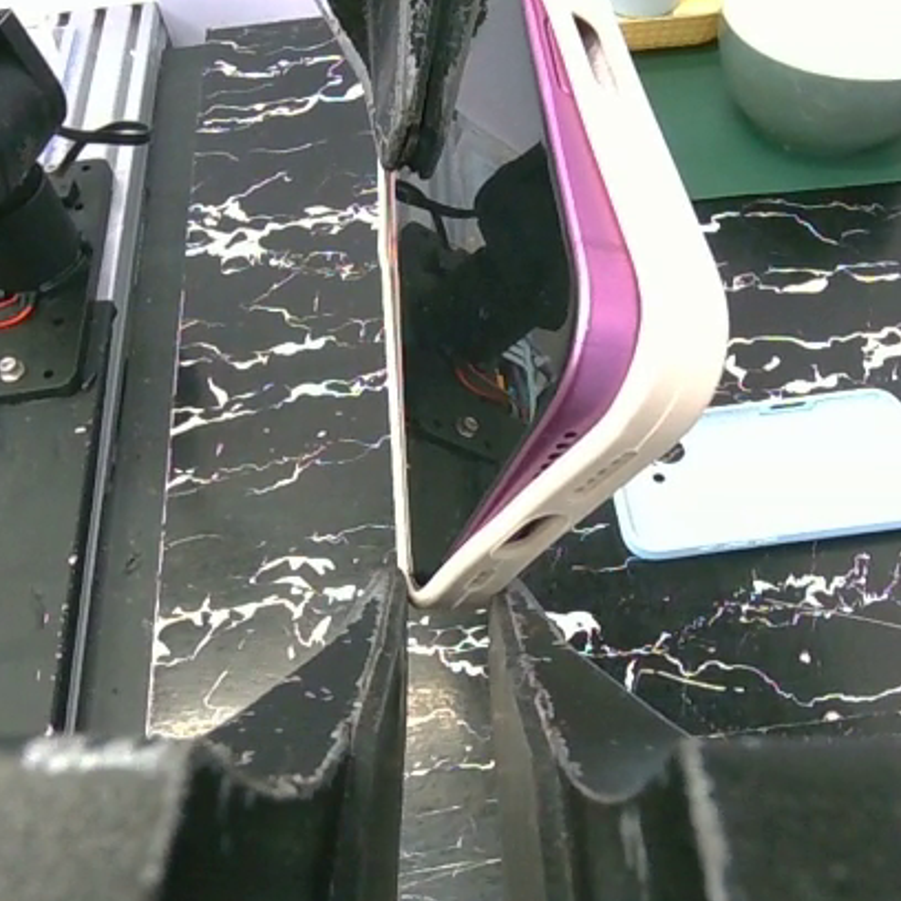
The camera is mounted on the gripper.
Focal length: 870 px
Between the cased phone near (771, 471) and the phone case near (663, 394), the end effector is closest to the phone case.
